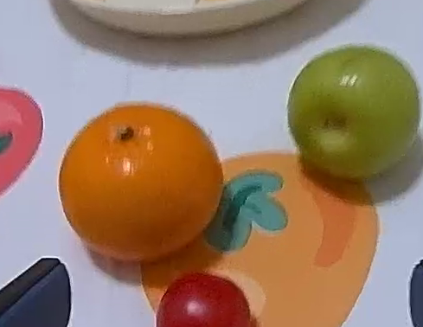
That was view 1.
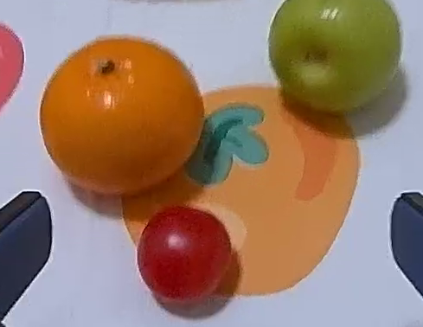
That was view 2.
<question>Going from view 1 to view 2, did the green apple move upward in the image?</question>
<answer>yes</answer>
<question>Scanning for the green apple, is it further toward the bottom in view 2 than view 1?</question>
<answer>no</answer>
